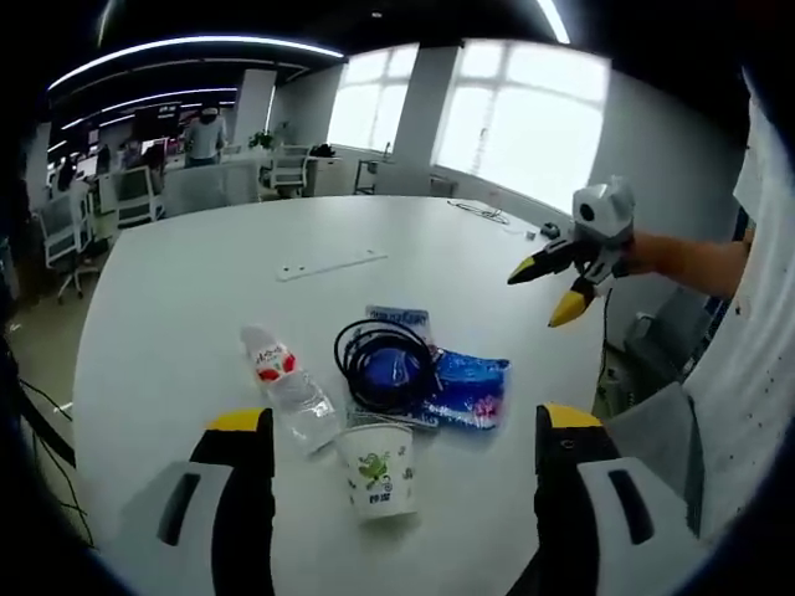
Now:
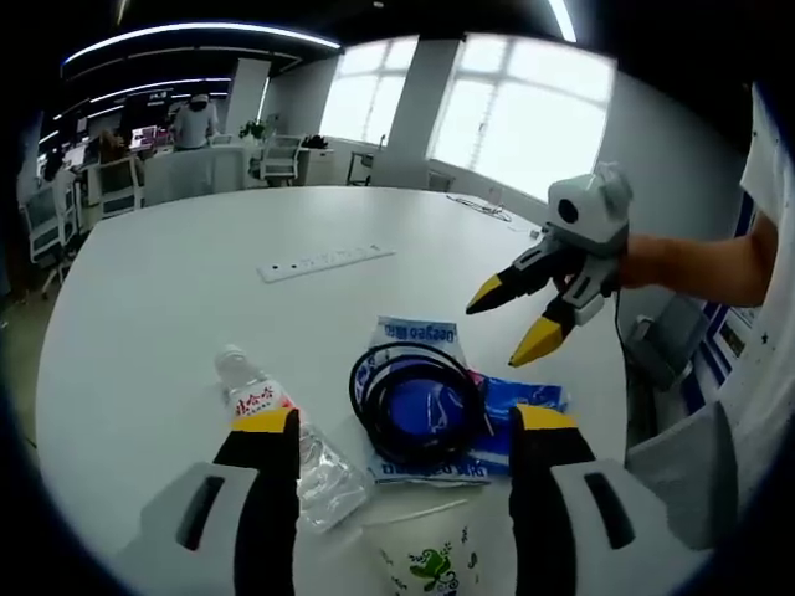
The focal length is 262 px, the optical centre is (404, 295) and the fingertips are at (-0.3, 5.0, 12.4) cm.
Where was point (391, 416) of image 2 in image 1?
[366, 373]
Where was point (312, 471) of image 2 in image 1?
[305, 403]
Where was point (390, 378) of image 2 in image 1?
[368, 346]
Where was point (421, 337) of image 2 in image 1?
[398, 320]
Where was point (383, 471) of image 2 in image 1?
[356, 410]
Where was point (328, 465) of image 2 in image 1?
[318, 404]
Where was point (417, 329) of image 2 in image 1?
[396, 315]
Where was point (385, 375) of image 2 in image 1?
[364, 343]
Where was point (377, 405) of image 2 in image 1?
[356, 365]
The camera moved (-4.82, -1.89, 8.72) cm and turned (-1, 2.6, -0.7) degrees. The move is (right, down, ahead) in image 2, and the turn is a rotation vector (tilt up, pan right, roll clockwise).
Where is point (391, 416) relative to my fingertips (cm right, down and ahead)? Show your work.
In image 1: (366, 373)
Lens distortion: too large to triangulate
Depth by eye ≈ 21.5 cm
Right of the camera ≈ -1.2 cm
Down from the camera ≈ 10.7 cm
Offset = (right, down, depth) − fingertips = (-1.2, 10.7, 21.5) − (-0.3, 5.0, 12.4) = (-0.9, 5.7, 9.1) cm
Would the fingertips close on that exact spot? no
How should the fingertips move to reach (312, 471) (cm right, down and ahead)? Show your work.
In image 1: (305, 403)
Lens distortion: too large to triangulate
Depth by eye ≈ 13.9 cm
Right of the camera ≈ -6.2 cm
Down from the camera ≈ 11.8 cm
Offset = (right, down, depth) − fingertips = (-6.2, 11.8, 13.9) − (-0.3, 5.0, 12.4) = (-5.9, 6.8, 1.5) cm
Would the fingertips close on that exact spot? no
